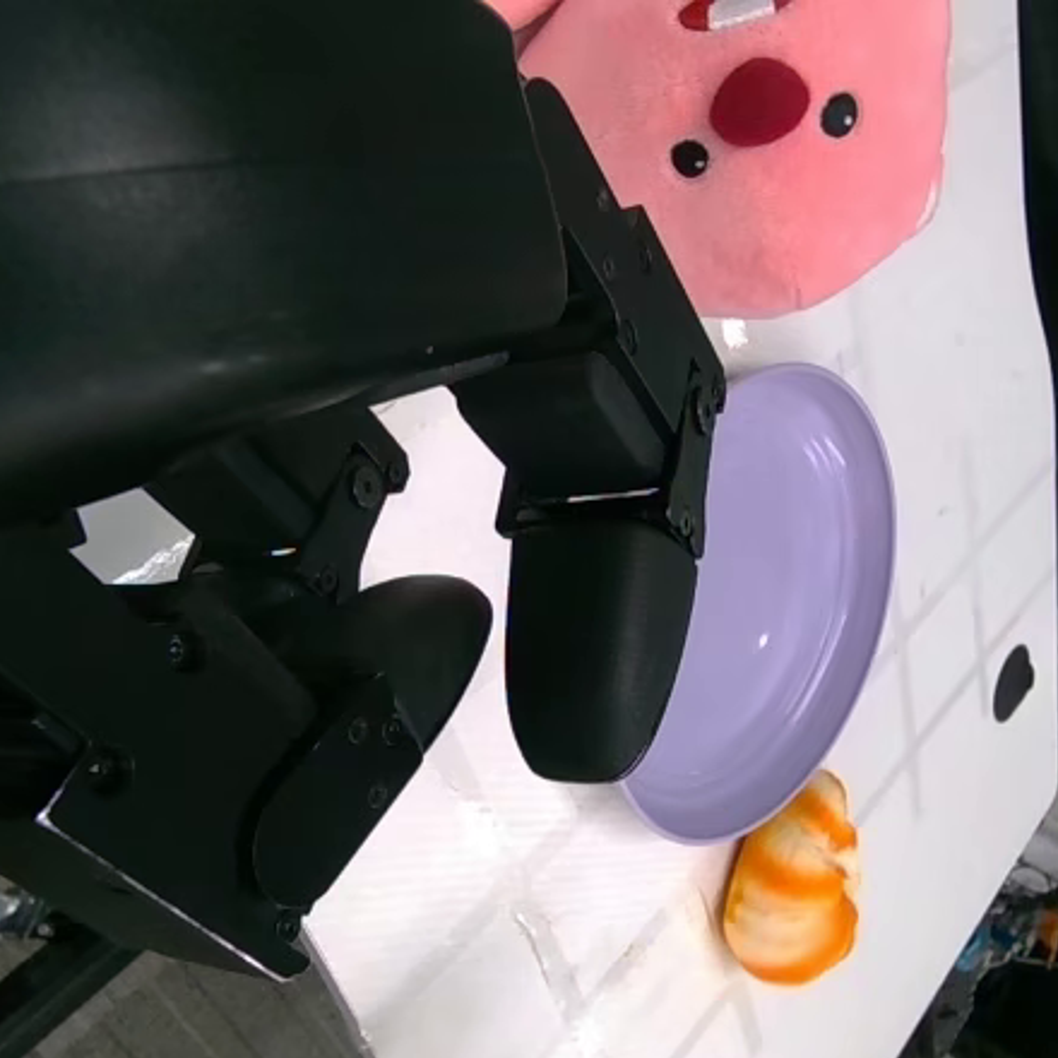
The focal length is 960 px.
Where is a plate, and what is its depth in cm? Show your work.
Location: (799, 604)
Edges: (716, 841), (840, 379)
Apparent size = √((840 - 716)² + (841 - 379)²) = 478 px
Actual size ≈ 20.6 cm
Distance = focal length · actual size / apparent size = 960 · 20.6 / 478 = 41.4 cm
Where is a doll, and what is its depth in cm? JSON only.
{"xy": [763, 133], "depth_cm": 23.8}
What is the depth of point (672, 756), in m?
0.410
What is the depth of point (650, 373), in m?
0.123
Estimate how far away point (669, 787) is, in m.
0.407
